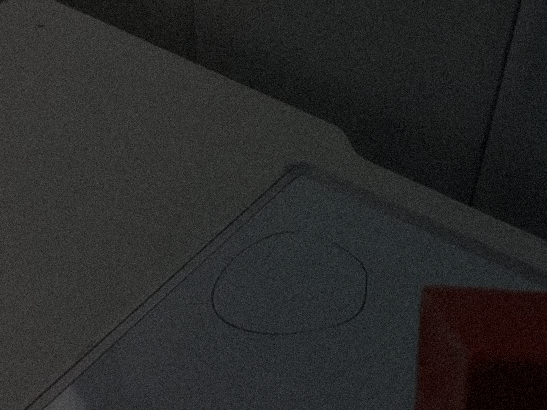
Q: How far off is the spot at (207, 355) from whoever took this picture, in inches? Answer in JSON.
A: {"value_in": 25.9}
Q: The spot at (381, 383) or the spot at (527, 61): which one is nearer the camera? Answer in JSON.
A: {"value": "spot at (381, 383)"}
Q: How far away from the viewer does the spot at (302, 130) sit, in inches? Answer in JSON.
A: {"value_in": 35.3}
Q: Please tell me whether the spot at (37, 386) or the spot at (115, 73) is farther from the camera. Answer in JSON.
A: {"value": "spot at (115, 73)"}
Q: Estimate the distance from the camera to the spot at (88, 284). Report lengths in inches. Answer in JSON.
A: {"value_in": 28.4}
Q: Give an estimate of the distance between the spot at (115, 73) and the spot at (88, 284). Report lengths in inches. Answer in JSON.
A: {"value_in": 13.2}
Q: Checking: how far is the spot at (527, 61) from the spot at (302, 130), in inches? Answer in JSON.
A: {"value_in": 9.8}
